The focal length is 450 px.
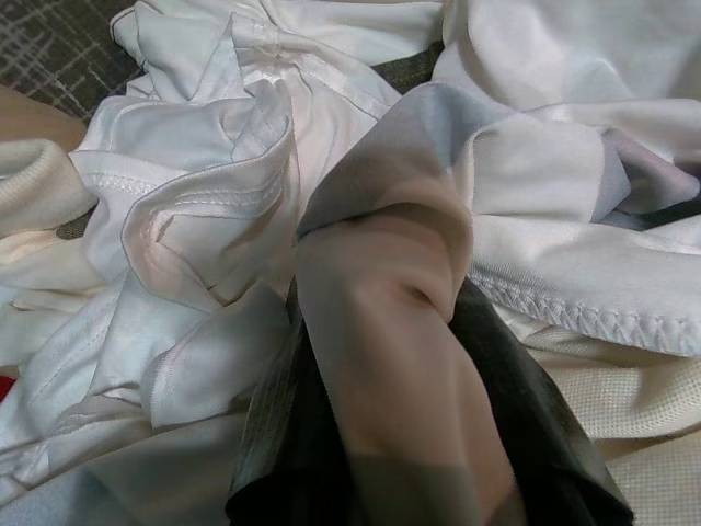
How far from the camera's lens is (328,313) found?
0.060 meters

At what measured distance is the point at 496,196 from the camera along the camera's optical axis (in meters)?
0.095

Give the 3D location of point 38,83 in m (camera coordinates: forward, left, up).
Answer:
(0.248, 0.174, 0.096)

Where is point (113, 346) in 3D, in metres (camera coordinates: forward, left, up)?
(0.127, 0.068, -0.026)

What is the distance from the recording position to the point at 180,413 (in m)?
0.101

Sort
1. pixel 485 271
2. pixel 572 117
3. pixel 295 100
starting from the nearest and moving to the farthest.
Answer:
1. pixel 485 271
2. pixel 572 117
3. pixel 295 100

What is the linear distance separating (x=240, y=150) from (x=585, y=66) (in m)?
0.112

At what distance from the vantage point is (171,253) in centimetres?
13.5

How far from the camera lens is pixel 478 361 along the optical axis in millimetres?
62

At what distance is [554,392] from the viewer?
0.199 ft

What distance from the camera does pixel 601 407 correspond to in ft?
0.269

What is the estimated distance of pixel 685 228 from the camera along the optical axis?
0.096 metres

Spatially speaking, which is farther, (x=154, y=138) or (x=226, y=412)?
(x=154, y=138)

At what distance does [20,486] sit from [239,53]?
0.533 ft

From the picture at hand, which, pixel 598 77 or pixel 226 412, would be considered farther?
pixel 598 77

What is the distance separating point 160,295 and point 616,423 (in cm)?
11.1

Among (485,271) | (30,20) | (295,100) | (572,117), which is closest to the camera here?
(485,271)

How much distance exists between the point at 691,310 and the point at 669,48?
0.087 meters

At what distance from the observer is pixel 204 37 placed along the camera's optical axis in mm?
186

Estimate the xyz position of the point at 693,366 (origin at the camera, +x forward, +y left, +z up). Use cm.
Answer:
(7.6, -5.9, -1.9)

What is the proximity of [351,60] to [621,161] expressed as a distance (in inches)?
4.22

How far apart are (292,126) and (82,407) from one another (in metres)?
0.107
